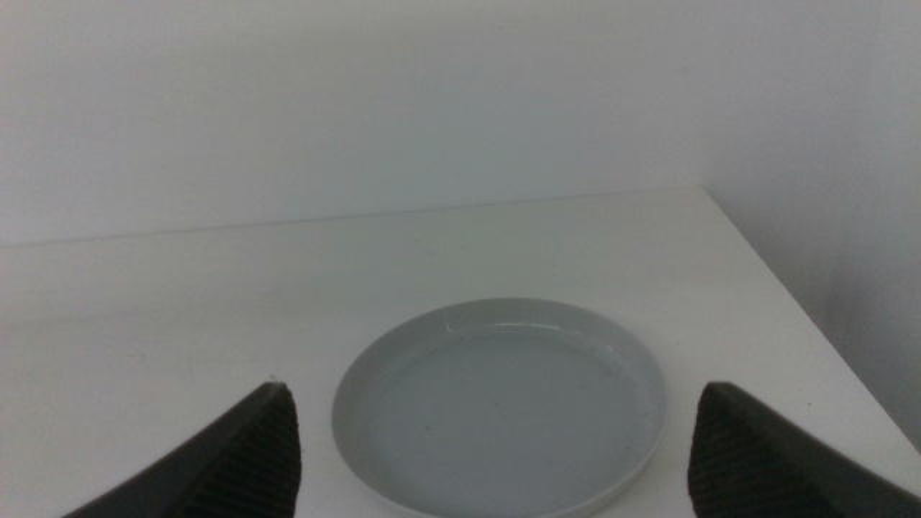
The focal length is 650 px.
Distance the end effector must still advance to draw level with the grey bowl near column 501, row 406 in inches? 8.8 inches
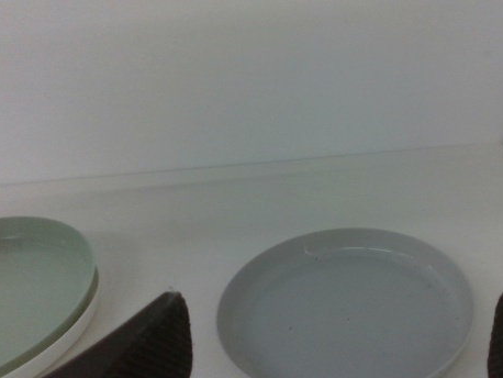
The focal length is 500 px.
Distance the end effector must still advance to draw level with the grey bowl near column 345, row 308 in inches? 8.8 inches
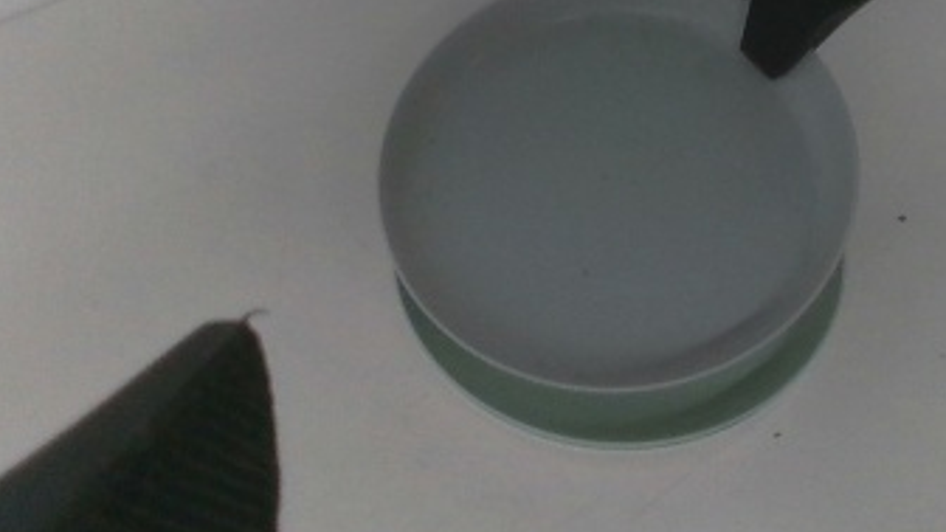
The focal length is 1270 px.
Distance the end effector must still advance to draw level with the grey bowl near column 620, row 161 in inches? 14.7 inches
